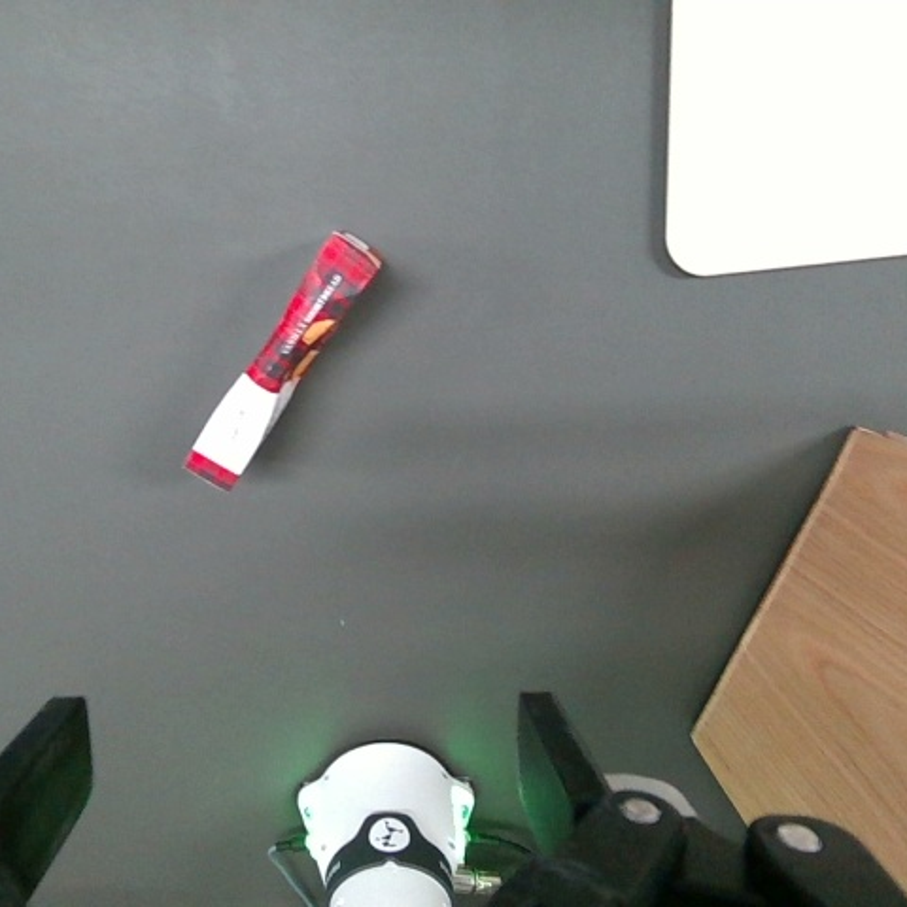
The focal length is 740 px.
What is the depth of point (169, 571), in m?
0.717
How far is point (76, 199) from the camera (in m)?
0.605
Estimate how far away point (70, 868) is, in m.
0.848
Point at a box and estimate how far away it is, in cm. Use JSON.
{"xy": [286, 359], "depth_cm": 55.5}
